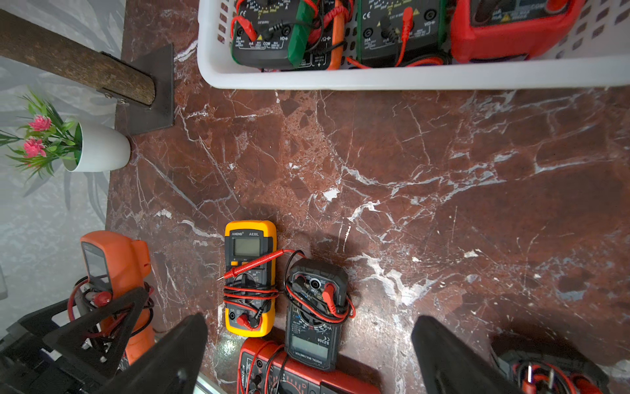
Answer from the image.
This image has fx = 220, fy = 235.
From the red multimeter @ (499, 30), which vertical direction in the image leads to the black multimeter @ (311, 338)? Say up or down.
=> down
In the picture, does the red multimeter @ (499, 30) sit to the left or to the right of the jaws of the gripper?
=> right
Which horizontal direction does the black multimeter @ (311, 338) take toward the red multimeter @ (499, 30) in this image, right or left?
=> right
